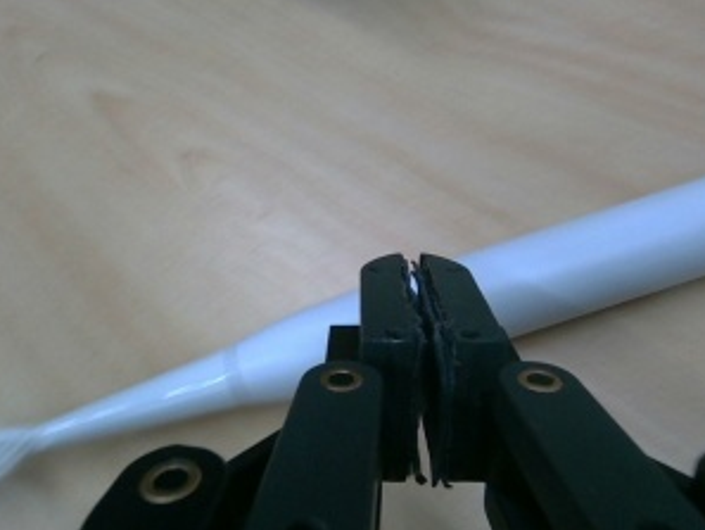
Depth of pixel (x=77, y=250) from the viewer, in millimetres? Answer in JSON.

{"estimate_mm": 179}

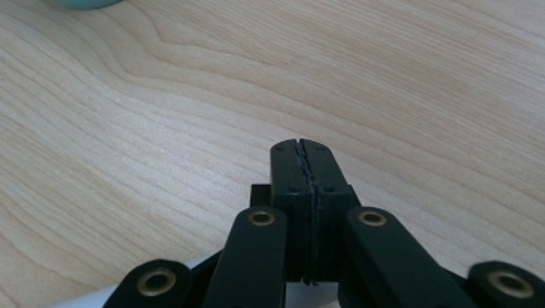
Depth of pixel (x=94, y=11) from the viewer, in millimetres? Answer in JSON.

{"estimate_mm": 176}

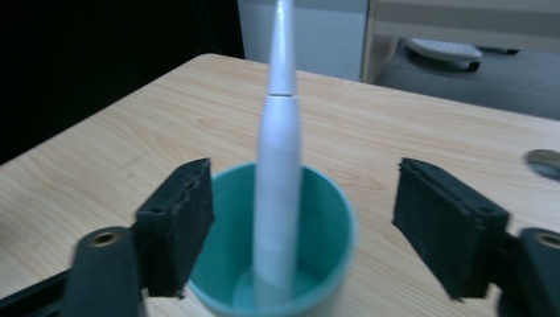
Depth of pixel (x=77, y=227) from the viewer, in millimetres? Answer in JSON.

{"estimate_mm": 274}

